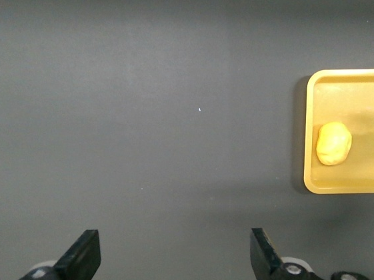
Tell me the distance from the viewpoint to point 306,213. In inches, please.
22.9 inches

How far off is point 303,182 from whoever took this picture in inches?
22.6 inches

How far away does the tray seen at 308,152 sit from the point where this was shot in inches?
21.7 inches

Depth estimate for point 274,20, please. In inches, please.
21.5 inches

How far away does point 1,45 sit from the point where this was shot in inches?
22.3 inches

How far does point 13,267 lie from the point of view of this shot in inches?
24.0 inches

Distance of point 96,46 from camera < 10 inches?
Nope

